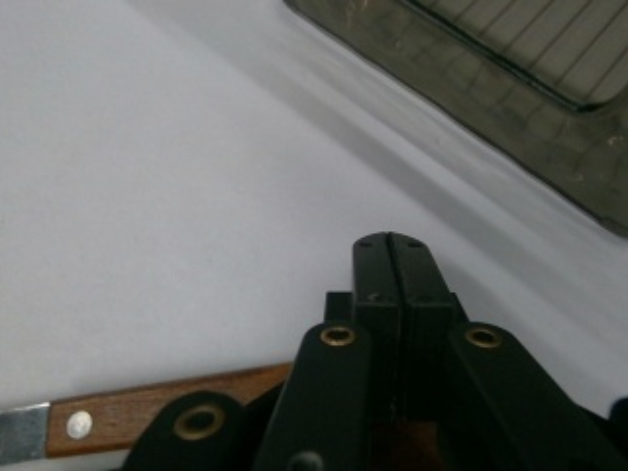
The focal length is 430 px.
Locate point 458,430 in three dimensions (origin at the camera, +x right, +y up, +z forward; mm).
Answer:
(23, -31, 66)

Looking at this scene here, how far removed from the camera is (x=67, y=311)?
0.404 ft

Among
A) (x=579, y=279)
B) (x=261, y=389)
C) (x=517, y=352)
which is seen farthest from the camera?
(x=579, y=279)

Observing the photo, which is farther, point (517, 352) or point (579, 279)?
point (579, 279)

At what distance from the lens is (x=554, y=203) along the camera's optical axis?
4.83 inches

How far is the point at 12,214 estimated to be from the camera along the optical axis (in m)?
0.135

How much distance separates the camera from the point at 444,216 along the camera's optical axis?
4.88 inches

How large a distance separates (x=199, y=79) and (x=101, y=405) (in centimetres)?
10.4

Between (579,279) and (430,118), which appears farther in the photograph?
(430,118)

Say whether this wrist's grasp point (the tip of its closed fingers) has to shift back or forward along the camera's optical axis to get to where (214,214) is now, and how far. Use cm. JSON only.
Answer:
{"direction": "forward", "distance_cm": 1.8}

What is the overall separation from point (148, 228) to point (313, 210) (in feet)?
0.161

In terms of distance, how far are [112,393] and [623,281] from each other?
138 millimetres

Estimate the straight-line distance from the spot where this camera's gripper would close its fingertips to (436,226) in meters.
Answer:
0.024

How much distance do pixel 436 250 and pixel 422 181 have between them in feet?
0.073

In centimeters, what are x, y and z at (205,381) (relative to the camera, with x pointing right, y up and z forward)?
(-2.2, -3.0, 8.8)

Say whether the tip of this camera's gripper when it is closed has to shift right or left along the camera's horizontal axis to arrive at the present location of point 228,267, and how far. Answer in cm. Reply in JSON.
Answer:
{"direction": "left", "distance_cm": 4.1}

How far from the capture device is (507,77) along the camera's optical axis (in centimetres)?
10.4

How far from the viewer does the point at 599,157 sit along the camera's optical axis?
0.102 m

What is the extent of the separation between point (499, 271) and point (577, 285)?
0.072 ft

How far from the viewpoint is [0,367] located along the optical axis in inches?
4.68

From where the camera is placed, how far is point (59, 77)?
153 millimetres

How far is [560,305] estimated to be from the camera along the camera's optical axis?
112 millimetres

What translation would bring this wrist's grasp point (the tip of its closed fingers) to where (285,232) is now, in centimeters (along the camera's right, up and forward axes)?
(-2.5, 0.7, 1.5)

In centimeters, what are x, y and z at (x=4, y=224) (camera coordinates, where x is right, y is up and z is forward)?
(-9.3, 0.3, 13.4)

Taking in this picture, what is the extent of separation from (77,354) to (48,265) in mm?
29

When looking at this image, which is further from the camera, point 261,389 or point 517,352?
point 261,389

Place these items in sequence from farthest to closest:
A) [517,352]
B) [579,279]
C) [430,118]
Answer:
[430,118]
[579,279]
[517,352]
